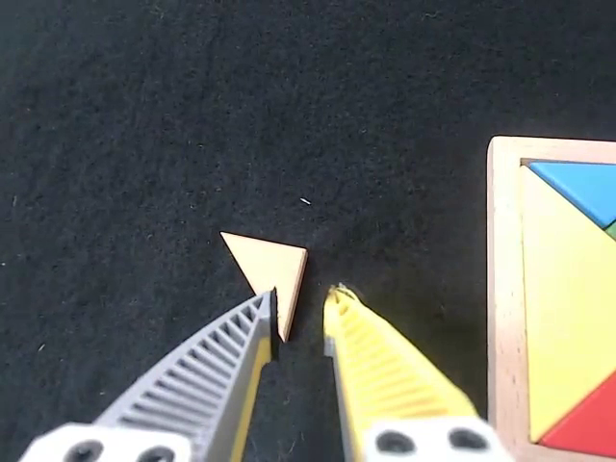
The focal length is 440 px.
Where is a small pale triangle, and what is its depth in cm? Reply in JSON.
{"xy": [269, 269], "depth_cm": 16.3}
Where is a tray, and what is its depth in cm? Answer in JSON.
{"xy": [500, 288], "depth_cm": 15.2}
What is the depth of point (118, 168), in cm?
19.8
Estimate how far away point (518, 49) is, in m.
0.189
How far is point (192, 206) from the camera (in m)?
0.185
